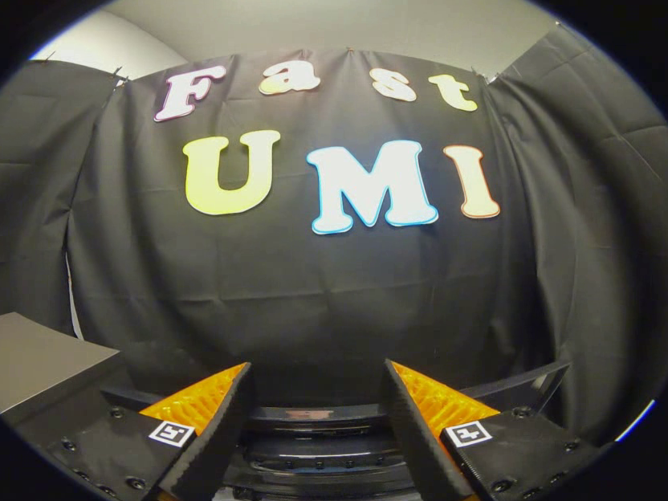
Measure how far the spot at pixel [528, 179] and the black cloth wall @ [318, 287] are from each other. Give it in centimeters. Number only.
81.6
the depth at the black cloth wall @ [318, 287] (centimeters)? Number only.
69.9
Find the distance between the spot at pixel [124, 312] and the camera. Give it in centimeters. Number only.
62.5
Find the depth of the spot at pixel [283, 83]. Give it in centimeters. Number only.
77.8
